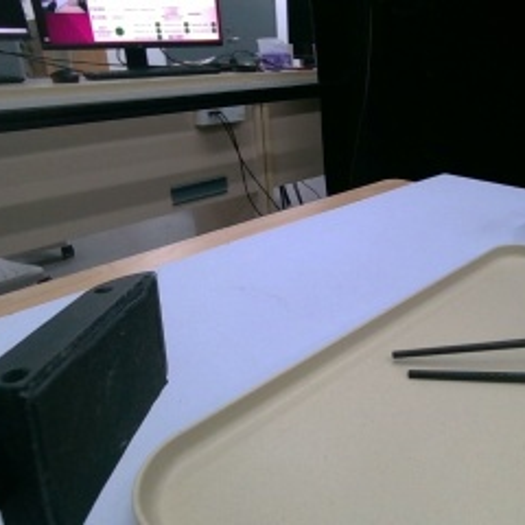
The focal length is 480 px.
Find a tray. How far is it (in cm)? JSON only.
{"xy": [355, 442], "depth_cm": 23.2}
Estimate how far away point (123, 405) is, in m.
0.079
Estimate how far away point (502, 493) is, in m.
0.202
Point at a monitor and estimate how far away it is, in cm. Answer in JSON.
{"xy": [134, 27], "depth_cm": 149.6}
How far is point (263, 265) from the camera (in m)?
0.438
